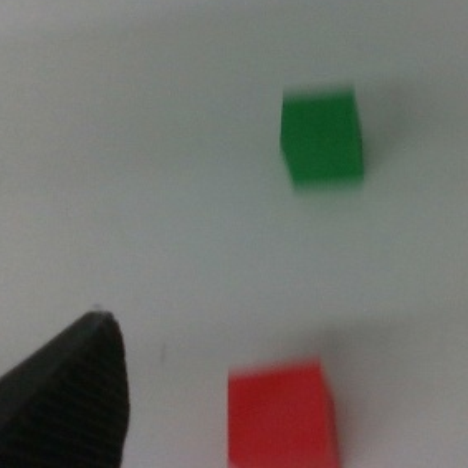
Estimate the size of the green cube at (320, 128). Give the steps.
Real size ≈ 6.2 cm
Edge pixels: (318, 92), (324, 181)
Size in the image = sqrt((324 - 318)^2 + (181 - 92)^2) = 89 px
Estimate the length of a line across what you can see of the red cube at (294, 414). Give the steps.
Real size ≈ 5.1 cm
Edge pixels: (229, 414), (333, 414)
Size in the image = 333 - 229 = 104 px
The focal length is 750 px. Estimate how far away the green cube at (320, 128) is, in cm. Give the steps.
Depth = focal length * real size / size in the image = 750 * 6.2 / 89 = 52.2 cm
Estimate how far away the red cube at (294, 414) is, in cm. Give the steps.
Depth = focal length * real size / size in the image = 750 * 5.1 / 104 = 36.8 cm
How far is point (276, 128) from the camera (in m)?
0.574
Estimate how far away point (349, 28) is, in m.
0.638
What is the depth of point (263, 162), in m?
0.553
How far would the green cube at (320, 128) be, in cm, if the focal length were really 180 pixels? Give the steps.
Depth = focal length * real size / size in the image = 180 * 6.2 / 89 = 12.5 cm
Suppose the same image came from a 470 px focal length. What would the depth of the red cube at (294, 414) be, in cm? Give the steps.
Depth = focal length * real size / size in the image = 470 * 5.1 / 104 = 23.0 cm
